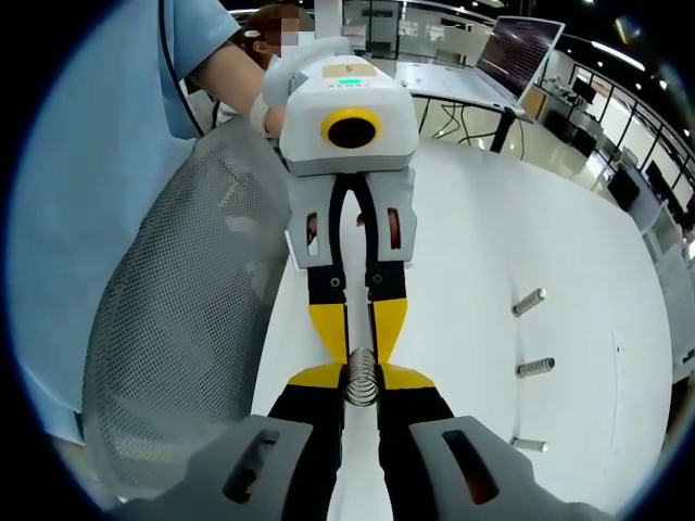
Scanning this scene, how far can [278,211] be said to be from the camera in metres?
0.302

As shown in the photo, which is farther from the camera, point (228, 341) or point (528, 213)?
point (528, 213)

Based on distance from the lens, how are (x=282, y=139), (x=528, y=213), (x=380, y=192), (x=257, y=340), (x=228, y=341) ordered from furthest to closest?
(x=528, y=213), (x=257, y=340), (x=228, y=341), (x=380, y=192), (x=282, y=139)

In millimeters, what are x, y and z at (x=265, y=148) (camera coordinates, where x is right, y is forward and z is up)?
(-124, 268, 160)

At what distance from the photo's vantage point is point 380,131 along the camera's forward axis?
0.098 m

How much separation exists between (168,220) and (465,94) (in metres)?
0.499

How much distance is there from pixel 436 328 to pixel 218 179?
298mm

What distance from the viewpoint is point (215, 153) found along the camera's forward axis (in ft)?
0.673

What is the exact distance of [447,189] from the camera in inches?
14.13

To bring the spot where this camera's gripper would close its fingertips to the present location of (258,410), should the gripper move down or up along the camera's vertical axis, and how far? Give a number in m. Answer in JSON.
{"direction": "down", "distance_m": 0.090}

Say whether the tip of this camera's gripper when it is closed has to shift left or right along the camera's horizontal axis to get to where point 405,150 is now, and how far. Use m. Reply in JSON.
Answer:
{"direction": "right", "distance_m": 0.023}

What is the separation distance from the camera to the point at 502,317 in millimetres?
240

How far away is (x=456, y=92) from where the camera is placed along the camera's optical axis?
12.40 inches

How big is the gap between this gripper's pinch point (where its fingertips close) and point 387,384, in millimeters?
43

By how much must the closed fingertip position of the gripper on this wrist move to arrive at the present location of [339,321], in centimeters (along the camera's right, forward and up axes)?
(-1.4, 0.5, 2.9)

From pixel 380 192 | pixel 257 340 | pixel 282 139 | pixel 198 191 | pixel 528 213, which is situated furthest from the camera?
pixel 528 213

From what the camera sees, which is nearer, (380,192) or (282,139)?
(282,139)

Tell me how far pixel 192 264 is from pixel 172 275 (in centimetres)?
2.7

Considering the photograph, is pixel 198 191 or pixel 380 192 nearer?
pixel 380 192

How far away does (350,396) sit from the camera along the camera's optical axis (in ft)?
0.321

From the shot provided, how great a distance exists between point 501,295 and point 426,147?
34.7 centimetres

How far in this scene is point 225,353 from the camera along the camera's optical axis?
0.695ft

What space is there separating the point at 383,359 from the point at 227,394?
194mm

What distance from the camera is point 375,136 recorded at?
0.100 metres

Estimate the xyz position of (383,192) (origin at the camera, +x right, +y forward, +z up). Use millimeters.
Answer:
(17, 139, 46)

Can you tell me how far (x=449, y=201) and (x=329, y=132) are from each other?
30.0 cm

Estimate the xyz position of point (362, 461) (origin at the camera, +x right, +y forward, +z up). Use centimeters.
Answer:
(0.5, 16.5, -19.2)
